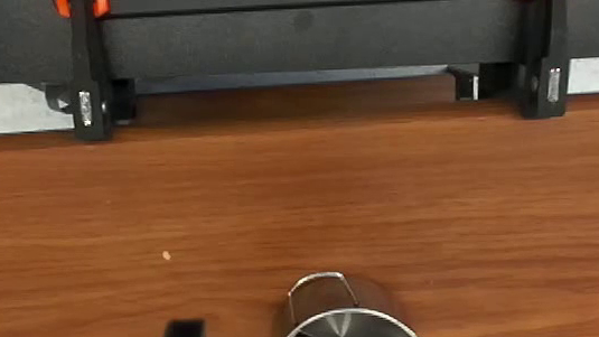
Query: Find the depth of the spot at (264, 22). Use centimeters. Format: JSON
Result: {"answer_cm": 50.1}
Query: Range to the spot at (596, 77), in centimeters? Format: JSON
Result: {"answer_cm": 118.7}
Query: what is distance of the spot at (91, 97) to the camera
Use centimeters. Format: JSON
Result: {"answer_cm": 49.0}
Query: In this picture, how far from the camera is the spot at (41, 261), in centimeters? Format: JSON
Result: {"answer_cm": 51.6}
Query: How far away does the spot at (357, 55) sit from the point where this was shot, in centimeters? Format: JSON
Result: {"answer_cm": 50.9}
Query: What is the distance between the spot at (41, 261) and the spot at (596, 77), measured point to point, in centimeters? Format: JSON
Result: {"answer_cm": 90.8}
